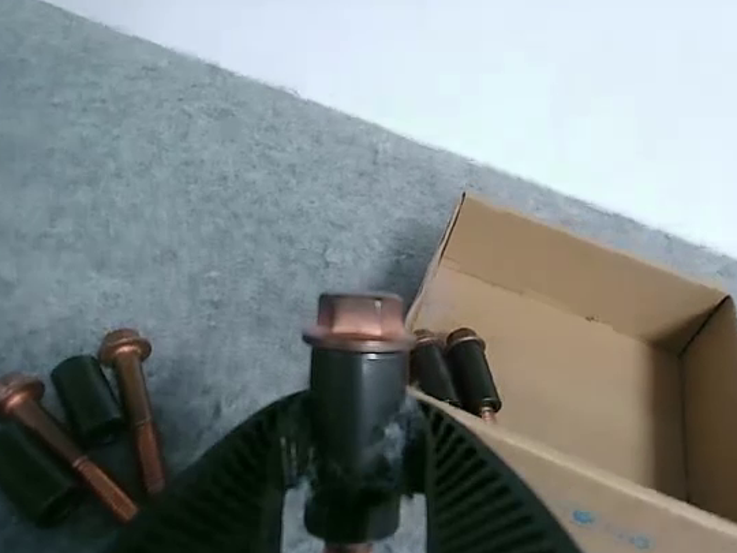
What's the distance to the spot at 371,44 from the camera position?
17.2 inches

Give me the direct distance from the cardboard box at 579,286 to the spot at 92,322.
9.8 inches

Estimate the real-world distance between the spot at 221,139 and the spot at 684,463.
12.9 inches

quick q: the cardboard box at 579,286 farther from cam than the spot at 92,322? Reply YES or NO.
YES

